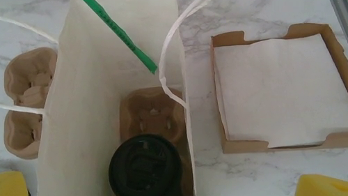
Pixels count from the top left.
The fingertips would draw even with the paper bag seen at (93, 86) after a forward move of 0.237 m.
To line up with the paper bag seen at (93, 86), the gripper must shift left.
